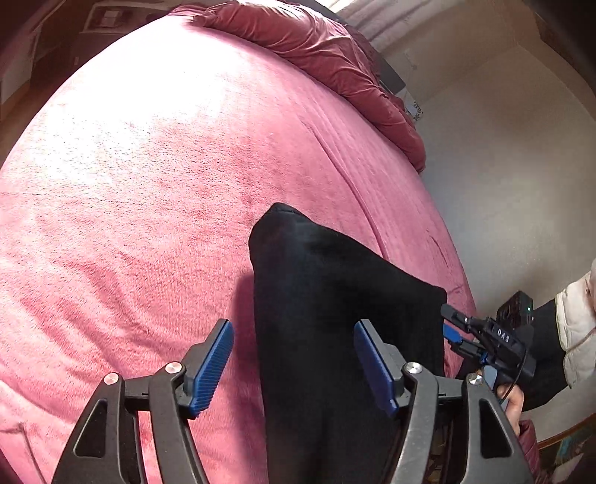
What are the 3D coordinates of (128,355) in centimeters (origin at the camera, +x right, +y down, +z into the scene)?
(-11.6, 6.7, 12.1)

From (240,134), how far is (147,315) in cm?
27.1

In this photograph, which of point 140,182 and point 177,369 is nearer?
point 177,369

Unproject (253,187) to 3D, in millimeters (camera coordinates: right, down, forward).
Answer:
(-48, -87, 263)

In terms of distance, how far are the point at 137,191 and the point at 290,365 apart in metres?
0.196

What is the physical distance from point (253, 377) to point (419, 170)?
71.97 inches

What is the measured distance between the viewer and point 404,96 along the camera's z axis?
1613 millimetres

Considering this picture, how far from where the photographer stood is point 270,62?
552 mm

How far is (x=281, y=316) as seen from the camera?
15.4 cm

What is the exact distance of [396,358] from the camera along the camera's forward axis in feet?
0.264

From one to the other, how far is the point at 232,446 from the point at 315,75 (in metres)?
1.133

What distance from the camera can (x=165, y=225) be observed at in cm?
17.6

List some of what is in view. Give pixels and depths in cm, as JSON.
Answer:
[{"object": "pink bed", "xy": [149, 186], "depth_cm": 17.8}]

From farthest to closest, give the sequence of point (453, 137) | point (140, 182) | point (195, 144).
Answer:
1. point (453, 137)
2. point (195, 144)
3. point (140, 182)

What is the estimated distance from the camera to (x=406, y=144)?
1.202 m

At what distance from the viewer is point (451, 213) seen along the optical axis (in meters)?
1.638

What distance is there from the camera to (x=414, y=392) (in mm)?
60

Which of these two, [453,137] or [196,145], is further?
[453,137]
